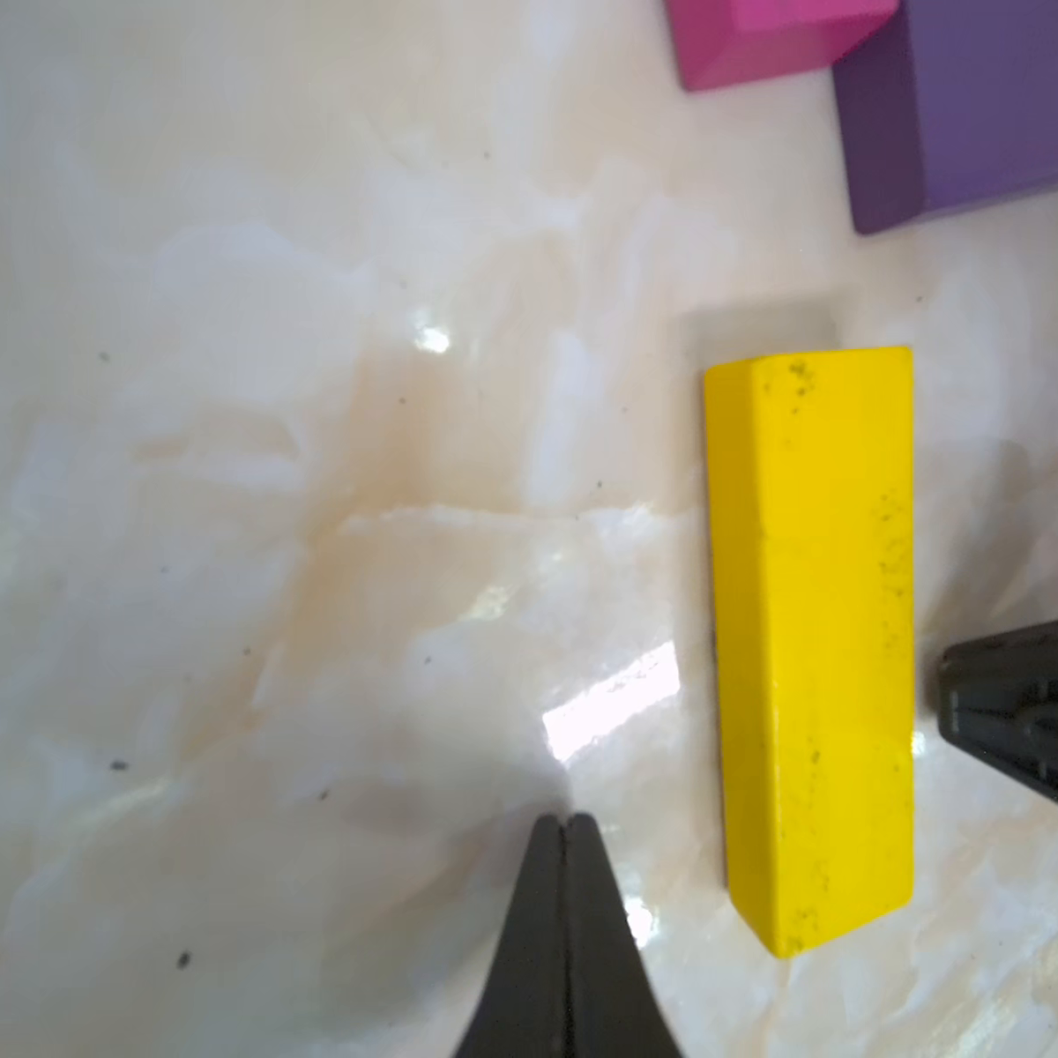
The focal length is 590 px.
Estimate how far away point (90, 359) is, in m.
0.071
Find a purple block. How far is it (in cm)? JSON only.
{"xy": [995, 100], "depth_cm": 9.2}
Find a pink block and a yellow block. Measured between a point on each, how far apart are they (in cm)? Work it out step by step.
Pink block: pixel (737, 38), depth ≈ 7.9 cm
Yellow block: pixel (808, 416), depth ≈ 8.6 cm
Difference across the image ≈ 4.8 cm
Depth difference = 8.6 − 7.9 = 0.7 cm
Total distance = √(difference across the image² + depth difference²) = √(4.8² + 0.7²) = 4.9 cm
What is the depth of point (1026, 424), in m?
0.122
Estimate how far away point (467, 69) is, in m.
0.081
